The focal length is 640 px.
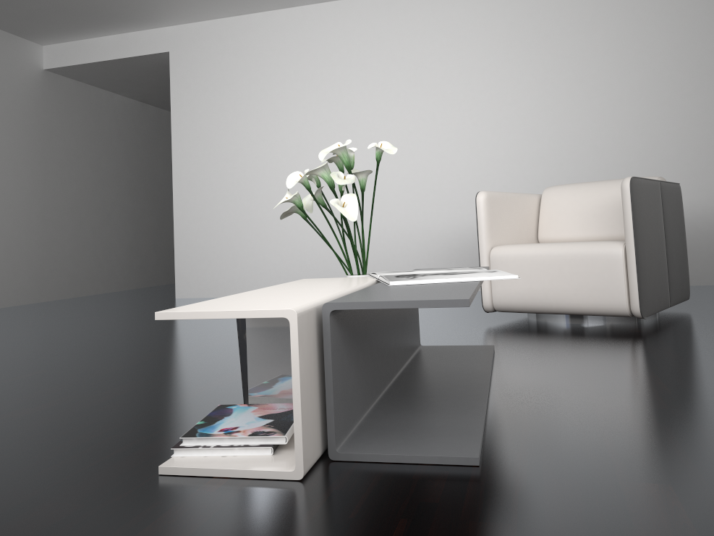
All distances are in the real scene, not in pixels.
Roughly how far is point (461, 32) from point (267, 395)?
4.14m

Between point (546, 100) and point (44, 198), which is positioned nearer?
point (546, 100)

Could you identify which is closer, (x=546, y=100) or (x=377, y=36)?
(x=546, y=100)

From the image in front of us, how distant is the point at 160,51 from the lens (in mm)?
5707

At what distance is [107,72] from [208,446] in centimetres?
587

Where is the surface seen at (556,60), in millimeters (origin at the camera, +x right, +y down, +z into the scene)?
(1551, -1602, 4800)

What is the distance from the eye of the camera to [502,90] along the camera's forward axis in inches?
194

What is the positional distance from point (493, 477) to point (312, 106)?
454 centimetres

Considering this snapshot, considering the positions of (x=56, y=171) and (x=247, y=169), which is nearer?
(x=247, y=169)

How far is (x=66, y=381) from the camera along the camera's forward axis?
2.27 meters

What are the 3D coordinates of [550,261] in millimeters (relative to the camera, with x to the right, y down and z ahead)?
(896, -31, 2968)

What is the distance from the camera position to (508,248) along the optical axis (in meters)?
3.12

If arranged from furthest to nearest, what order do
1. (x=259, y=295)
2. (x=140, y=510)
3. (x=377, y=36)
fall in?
(x=377, y=36) > (x=259, y=295) > (x=140, y=510)

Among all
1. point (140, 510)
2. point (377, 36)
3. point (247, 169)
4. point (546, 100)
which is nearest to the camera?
point (140, 510)

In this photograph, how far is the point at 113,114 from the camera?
7.12 metres

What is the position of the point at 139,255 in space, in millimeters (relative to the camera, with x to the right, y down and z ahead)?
(-2595, -155, 7607)

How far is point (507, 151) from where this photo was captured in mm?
4939

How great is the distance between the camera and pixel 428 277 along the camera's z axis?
177cm

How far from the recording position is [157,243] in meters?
7.97

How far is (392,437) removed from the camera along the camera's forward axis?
141cm

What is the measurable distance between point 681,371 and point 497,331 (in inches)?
40.6

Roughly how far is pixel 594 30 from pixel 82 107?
16.8ft

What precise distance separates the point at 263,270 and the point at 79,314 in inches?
59.6
